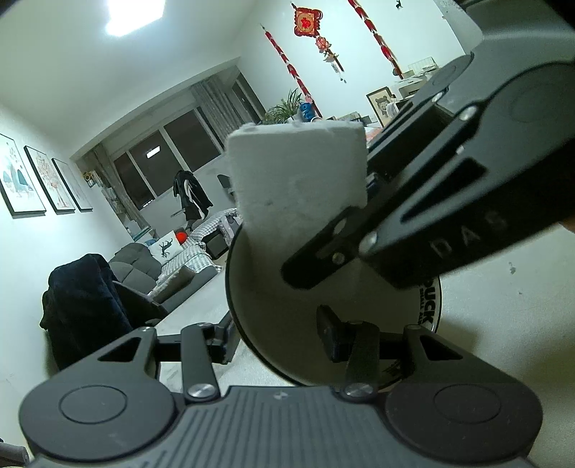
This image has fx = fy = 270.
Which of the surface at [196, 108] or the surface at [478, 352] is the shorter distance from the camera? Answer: surface at [478, 352]
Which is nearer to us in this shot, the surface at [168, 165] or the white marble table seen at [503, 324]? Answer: white marble table seen at [503, 324]
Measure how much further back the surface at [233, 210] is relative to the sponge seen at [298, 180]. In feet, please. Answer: 9.9
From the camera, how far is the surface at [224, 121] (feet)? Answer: 14.6
